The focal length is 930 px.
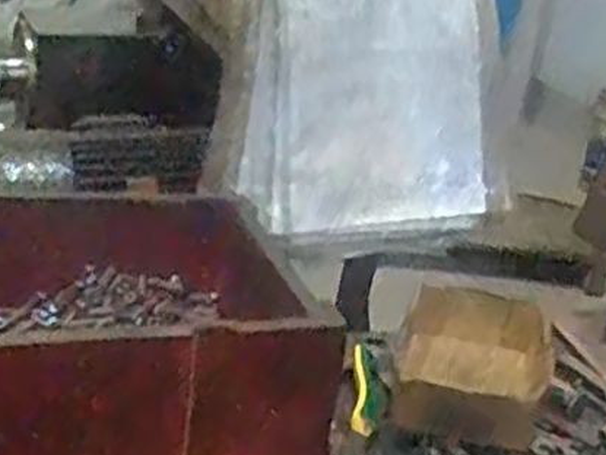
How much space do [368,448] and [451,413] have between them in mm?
76

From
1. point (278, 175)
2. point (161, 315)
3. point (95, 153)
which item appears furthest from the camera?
point (95, 153)

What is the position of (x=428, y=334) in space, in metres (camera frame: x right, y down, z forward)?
(0.122, 0.104, 0.897)

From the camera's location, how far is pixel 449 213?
3.176ft

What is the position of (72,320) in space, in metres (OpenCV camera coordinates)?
(-0.188, 0.075, 0.763)

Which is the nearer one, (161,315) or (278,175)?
(161,315)

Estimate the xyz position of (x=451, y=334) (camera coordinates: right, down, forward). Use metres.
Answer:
(0.148, 0.107, 0.919)

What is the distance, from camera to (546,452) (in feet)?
2.60

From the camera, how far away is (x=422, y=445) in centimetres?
76.7

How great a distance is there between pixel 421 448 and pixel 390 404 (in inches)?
1.78

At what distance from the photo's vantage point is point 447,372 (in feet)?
2.89

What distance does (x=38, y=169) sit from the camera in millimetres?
913

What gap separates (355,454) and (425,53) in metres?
0.39

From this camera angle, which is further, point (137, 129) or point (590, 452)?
point (137, 129)

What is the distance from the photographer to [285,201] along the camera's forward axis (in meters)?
0.88

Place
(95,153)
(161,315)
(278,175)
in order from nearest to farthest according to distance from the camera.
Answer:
(161,315) < (278,175) < (95,153)

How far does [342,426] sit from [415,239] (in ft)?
0.81

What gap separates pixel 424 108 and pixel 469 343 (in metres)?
0.24

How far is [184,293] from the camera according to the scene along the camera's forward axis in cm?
82.6

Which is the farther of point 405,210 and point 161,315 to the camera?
point 405,210

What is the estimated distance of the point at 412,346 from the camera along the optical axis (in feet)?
2.87

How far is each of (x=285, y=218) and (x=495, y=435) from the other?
277 millimetres

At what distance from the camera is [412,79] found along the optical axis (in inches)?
35.22
